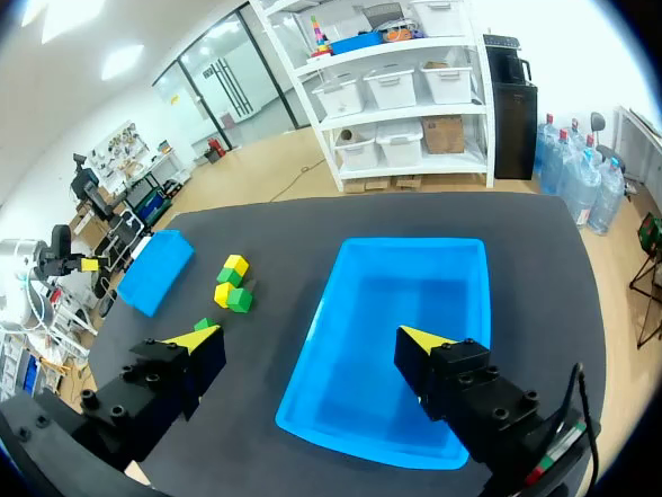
Input: Report the depth value at the spot at pixel [273, 87].
Output: 2.94 m
Input: Report the depth value at the spot at pixel [113, 256].
Output: 2.26 m
Input: Report the depth value at the spot at pixel [394, 393].
Output: 0.22 m
Input: Report the depth value at the spot at pixel [213, 70].
Output: 2.83 m
Input: Report the depth value at the spot at pixel [249, 174].
Output: 2.76 m
Input: Report the depth value at the spot at pixel [123, 303].
Output: 0.54 m
Input: Estimate the distance between the camera and the spot at pixel [122, 333].
Output: 0.45 m
